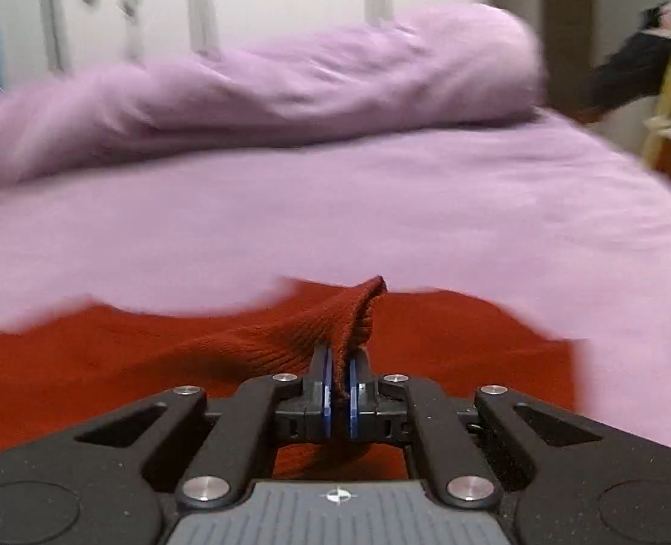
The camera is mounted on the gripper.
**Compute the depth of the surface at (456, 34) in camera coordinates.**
0.672 meters

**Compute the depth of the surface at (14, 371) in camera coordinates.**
0.261 meters

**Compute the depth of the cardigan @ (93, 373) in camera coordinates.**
0.262 meters

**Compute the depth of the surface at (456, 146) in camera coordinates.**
0.599 meters

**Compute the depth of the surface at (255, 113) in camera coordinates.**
0.651 meters

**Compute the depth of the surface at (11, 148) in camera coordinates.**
0.660 meters

